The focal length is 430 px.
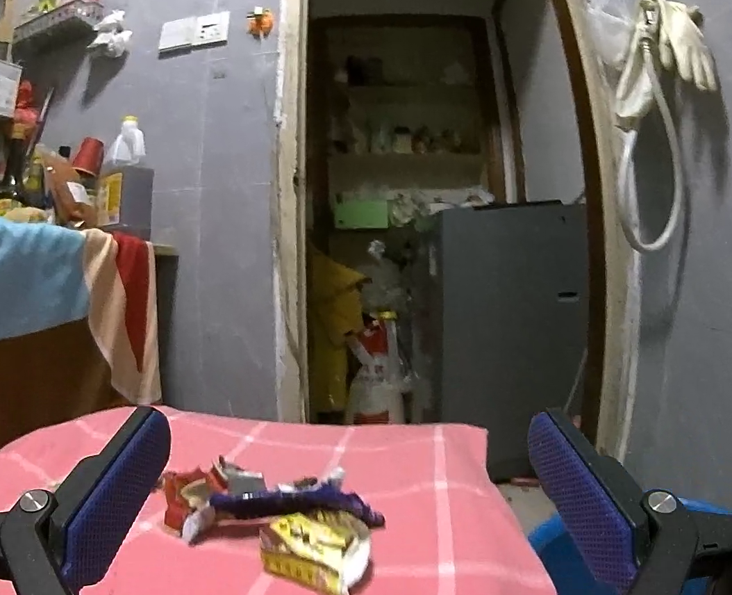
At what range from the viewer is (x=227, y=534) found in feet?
0.850

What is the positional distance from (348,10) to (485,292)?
5.934ft

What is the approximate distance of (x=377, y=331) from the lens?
5.733 feet

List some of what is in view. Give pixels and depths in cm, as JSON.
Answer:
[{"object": "blue bucket", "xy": [549, 534], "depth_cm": 36.8}, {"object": "grey appliance", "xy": [510, 322], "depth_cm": 117.8}, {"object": "purple wrapper", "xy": [295, 500], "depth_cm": 26.4}, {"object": "yellow packet", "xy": [316, 548], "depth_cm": 22.5}]

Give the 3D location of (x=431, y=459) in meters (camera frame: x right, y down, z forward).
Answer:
(0.062, 0.151, 0.375)

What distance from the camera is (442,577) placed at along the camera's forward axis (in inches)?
8.39

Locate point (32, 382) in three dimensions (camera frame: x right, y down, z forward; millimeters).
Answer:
(-393, 105, 388)

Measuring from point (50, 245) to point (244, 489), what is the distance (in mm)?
379

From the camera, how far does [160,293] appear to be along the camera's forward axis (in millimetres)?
815

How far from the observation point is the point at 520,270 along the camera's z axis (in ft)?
3.854

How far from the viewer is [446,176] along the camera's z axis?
2077 millimetres

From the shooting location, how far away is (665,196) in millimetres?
759

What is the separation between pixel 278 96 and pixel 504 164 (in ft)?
4.784

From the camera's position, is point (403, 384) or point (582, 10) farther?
point (403, 384)

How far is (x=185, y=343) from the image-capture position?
32.33 inches

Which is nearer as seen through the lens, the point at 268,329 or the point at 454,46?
the point at 268,329

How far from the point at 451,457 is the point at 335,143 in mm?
1928
